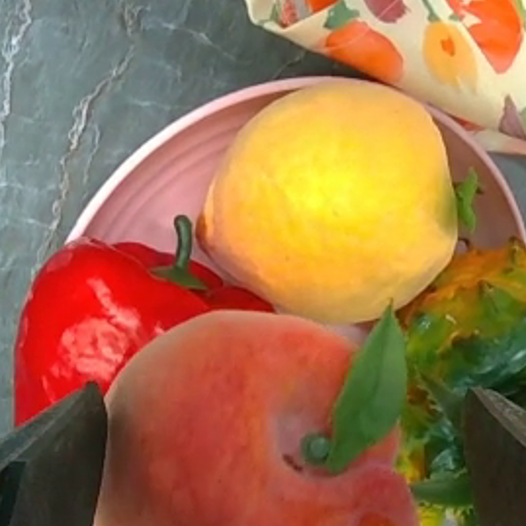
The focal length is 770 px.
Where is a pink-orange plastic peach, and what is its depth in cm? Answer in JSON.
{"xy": [249, 491], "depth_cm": 13.3}
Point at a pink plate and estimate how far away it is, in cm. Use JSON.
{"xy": [141, 188], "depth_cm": 24.9}
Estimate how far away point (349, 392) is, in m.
0.142
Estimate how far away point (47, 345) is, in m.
0.208
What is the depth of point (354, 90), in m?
0.231
